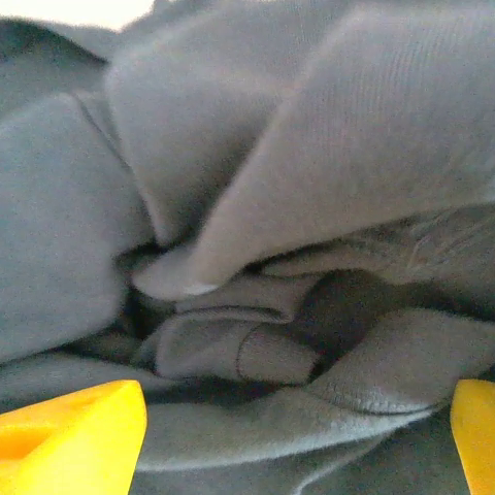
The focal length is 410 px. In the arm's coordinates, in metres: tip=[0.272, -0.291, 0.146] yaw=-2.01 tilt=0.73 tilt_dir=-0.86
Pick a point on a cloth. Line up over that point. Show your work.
Cloth: at (297, 216)
Where the gripper would land: (290, 398)
Error right in the picture ≈ -0.009 m
Error up in the picture ≈ 0.036 m
Picture right, in the arm's axes = (cos(yaw), sin(yaw)) = (cos(-2.01), sin(-2.01)) = (-0.425, -0.905)
Picture up, in the arm's axes = (-sin(yaw), cos(yaw)) = (0.905, -0.425)
Move = error right × picture right + error up × picture up = -0.009 × (-0.425, -0.905) + 0.036 × (0.905, -0.425) = (0.036, -0.007) m
Target = tip + move = (0.272, -0.291) + (0.036, -0.007) = (0.308, -0.298) m
Length of the move = √(0.036² + (-0.007)²) = 0.037 m
Lined up to begin with (within 0.02 m)? 0.037 ≥ 0.02, so no
